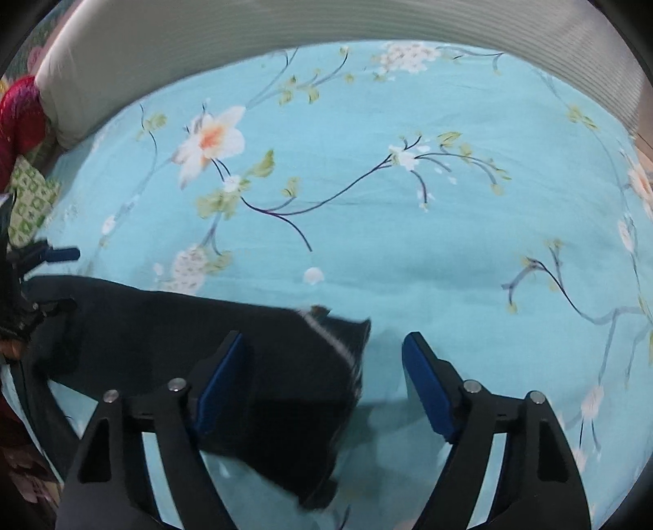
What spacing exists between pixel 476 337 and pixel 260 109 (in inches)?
10.94

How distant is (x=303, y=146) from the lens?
192mm

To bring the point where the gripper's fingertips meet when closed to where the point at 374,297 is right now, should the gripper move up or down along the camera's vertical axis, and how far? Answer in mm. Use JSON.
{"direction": "up", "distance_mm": 22}

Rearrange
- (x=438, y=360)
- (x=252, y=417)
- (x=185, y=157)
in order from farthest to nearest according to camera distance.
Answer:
(x=185, y=157), (x=252, y=417), (x=438, y=360)

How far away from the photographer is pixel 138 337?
0.158 metres

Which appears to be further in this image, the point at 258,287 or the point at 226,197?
the point at 226,197

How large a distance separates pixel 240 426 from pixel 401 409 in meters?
0.084

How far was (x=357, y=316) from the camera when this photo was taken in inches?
5.32

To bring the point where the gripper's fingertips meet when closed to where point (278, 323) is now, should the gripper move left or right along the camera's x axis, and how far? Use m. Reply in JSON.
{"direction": "left", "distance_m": 0.025}

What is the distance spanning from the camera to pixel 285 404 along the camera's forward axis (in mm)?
108

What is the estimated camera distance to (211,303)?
0.502 ft

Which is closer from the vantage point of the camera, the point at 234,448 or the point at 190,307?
the point at 234,448

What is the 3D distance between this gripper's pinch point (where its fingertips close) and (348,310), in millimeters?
21

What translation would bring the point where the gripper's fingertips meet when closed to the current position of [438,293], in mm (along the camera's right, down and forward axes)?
(62, -24, 0)

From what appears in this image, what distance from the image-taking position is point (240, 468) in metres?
0.109

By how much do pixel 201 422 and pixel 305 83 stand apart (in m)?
0.294

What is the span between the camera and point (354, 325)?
116 mm

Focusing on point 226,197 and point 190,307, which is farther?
point 226,197

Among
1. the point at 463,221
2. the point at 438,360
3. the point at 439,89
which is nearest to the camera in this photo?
the point at 438,360

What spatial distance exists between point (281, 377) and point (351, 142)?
6.84 inches

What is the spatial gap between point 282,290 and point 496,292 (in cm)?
12.8

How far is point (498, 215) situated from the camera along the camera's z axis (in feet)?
0.442

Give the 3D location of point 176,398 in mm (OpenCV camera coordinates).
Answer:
(-48, 42, 65)

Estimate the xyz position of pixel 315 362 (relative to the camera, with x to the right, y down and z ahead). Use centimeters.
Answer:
(-0.4, 4.3, 11.3)

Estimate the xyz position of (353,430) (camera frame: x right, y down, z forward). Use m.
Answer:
(0.015, 0.082, 0.111)

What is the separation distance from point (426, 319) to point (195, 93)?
0.380 m

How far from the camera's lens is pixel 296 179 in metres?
0.181
